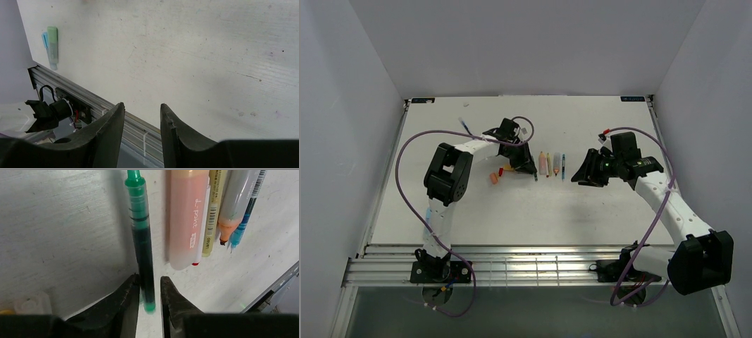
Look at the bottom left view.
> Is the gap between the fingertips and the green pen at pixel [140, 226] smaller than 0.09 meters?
Yes.
